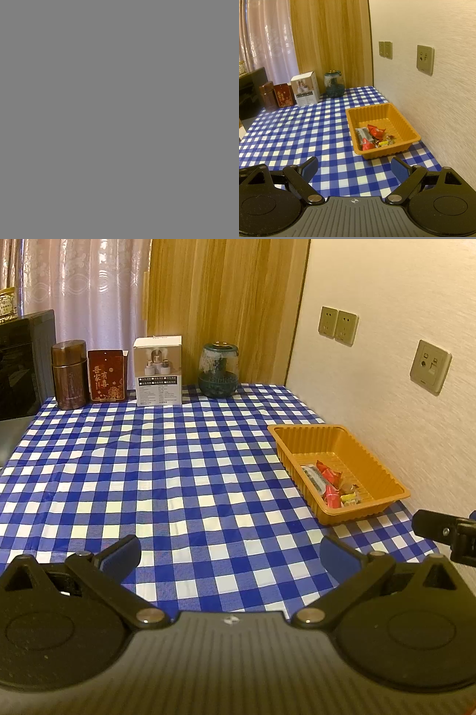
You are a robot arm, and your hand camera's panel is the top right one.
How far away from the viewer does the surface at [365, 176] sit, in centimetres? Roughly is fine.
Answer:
37
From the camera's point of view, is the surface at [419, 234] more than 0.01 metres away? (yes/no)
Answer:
yes
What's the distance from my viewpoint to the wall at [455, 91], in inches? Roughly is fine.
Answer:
11
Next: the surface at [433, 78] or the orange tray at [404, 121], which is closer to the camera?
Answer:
surface at [433, 78]
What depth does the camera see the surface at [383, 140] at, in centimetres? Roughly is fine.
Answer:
47
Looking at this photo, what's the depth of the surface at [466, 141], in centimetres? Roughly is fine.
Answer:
26
